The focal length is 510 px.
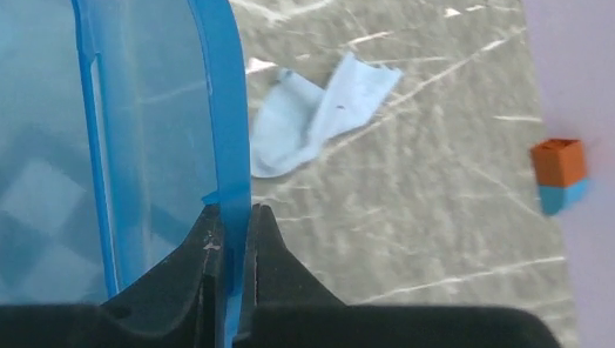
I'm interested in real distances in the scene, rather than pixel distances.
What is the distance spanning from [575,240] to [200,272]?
548 millimetres

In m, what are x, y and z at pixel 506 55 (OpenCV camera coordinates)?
(0.186, -0.112, 0.496)

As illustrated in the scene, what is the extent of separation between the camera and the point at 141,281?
0.087 m

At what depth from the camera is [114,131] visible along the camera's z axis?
0.179 metres

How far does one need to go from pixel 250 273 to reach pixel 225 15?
6.2 centimetres

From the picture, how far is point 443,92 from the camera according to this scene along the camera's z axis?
46.2cm

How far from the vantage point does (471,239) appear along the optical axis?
0.495 metres

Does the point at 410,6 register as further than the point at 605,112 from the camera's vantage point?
No

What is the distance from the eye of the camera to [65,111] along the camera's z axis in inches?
7.17

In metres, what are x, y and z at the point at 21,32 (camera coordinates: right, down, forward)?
(-0.101, -0.050, 0.168)

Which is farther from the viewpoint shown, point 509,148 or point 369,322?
point 509,148

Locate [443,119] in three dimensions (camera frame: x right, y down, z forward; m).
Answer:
(0.119, -0.049, 0.465)

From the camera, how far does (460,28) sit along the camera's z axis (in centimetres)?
46.6

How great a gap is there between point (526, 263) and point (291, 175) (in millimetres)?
284

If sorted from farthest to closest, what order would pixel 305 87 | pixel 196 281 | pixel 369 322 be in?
pixel 305 87
pixel 196 281
pixel 369 322

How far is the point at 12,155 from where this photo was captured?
17.8 centimetres

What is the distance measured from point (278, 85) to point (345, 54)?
6.6cm

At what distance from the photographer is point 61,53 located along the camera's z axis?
0.578 ft

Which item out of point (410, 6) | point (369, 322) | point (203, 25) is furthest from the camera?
point (410, 6)

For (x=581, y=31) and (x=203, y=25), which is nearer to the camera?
(x=203, y=25)

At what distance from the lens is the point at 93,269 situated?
0.655 feet

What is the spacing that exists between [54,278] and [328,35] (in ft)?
0.912

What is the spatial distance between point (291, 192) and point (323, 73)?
9.6cm
